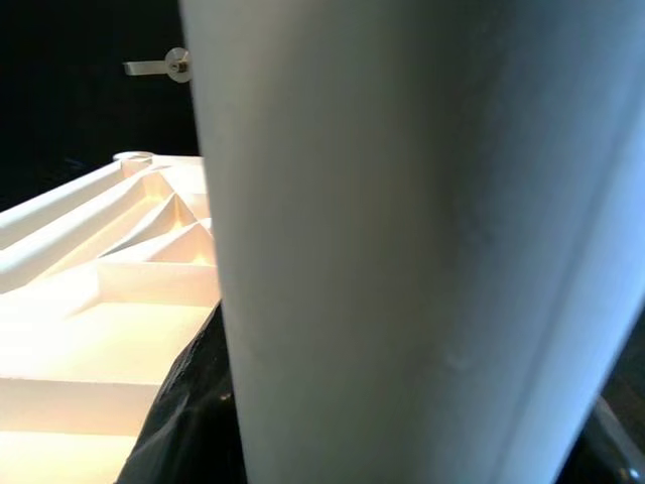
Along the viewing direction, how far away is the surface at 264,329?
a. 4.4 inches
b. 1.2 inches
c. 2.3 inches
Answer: c. 2.3 inches
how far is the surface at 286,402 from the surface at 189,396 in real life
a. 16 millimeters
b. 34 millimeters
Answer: a. 16 millimeters
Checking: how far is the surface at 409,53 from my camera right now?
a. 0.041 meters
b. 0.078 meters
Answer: a. 0.041 meters
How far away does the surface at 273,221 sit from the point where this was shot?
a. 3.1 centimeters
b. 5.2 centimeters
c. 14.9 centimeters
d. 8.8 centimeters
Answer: b. 5.2 centimeters
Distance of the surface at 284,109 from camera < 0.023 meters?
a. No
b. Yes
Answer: a. No
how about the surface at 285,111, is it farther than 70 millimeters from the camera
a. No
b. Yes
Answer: a. No
